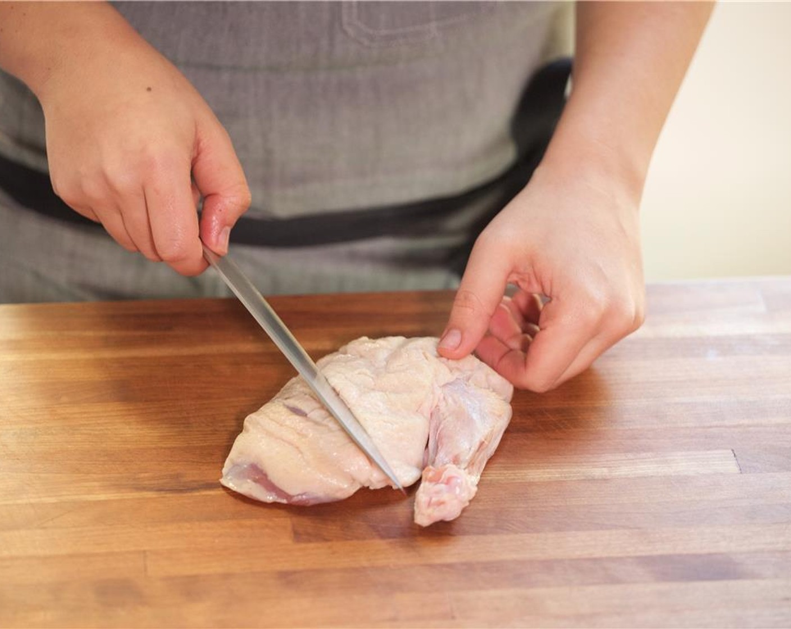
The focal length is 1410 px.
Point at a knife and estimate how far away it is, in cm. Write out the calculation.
Position in the image: (298, 357)
Edges: (201, 243), (403, 490)
Size in pixels = sqrt((403 - 201)**2 + (490 - 243)**2) = 319 px
Real size ~ 18.0 cm
Depth = focal length * real size / size in pixels = 1410 * 18.0 / 319 = 79.6 cm
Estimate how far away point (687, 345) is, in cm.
90.1
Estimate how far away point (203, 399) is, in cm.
84.2
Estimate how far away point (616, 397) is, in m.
0.856
